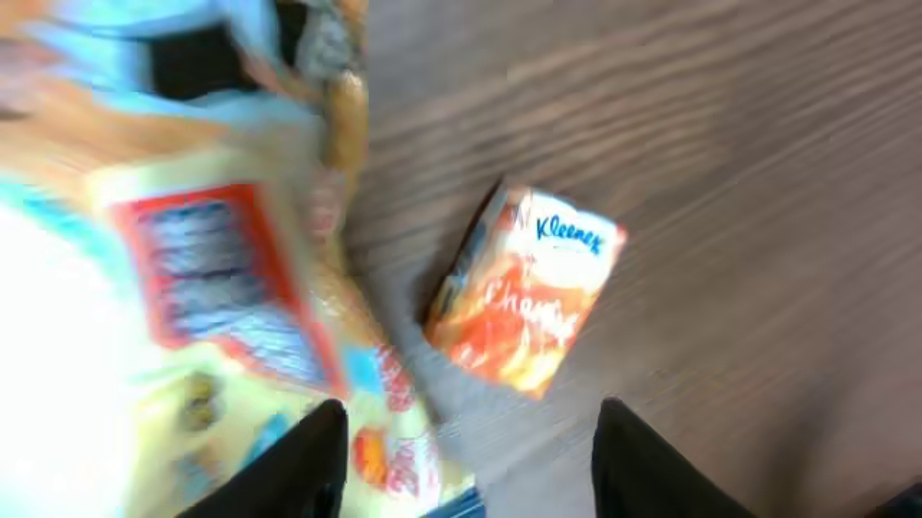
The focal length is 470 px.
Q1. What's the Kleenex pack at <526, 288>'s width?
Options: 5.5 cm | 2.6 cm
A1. 5.5 cm

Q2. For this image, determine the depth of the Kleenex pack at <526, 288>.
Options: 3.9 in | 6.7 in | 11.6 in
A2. 6.7 in

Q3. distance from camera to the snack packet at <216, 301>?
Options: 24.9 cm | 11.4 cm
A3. 11.4 cm

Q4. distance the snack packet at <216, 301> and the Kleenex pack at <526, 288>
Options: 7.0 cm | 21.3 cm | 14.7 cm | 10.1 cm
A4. 10.1 cm

